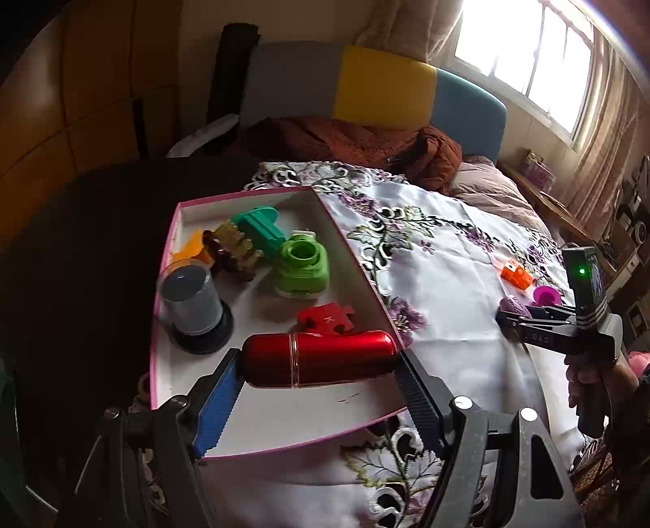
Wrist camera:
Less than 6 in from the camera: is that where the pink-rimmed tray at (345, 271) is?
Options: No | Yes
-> No
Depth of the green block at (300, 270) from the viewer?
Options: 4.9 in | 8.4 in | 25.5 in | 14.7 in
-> 8.4 in
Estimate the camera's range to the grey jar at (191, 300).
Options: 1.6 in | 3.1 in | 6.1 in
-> 6.1 in
